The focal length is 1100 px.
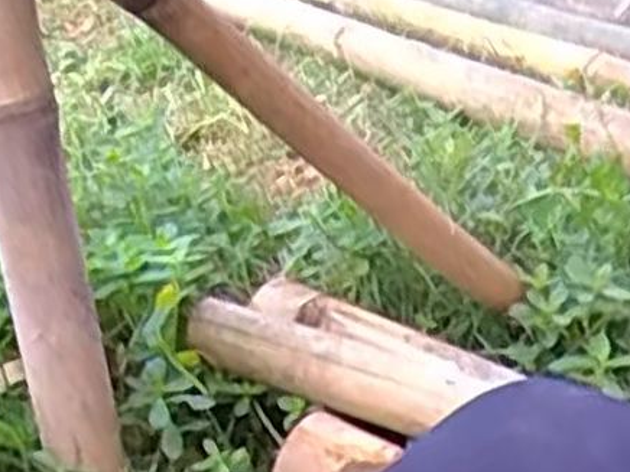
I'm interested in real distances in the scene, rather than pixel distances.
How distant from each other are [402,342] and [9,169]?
36.0 cm

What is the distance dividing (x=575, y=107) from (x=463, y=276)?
1.216ft

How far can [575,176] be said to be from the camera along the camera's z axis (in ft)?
3.496

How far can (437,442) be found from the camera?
1.737 feet

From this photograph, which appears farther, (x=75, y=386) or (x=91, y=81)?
(x=91, y=81)

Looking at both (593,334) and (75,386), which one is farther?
(593,334)

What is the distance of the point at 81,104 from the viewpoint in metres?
1.364

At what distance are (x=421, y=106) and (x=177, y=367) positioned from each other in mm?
618

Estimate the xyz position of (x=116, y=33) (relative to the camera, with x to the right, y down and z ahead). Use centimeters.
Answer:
(-30.5, -31.0, 167.9)

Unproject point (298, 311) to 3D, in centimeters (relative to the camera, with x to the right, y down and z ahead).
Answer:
(-1.4, 6.4, 93.8)

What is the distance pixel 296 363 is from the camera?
0.873 metres

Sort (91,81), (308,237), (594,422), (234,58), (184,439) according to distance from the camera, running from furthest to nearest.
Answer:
(91,81) → (308,237) → (184,439) → (234,58) → (594,422)

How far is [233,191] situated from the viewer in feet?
3.855

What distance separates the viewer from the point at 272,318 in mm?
930

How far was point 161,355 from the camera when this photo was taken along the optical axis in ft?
2.767

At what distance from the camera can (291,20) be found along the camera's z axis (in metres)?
1.571

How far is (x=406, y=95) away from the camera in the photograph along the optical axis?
1.375 metres

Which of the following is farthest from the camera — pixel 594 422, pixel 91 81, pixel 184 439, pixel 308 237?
pixel 91 81

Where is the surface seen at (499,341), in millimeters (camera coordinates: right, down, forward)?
(160, 92, 955)

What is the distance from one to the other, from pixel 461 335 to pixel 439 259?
0.095m

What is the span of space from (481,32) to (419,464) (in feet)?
3.403

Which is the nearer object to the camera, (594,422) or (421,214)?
(594,422)

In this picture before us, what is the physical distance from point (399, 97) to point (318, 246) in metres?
0.447
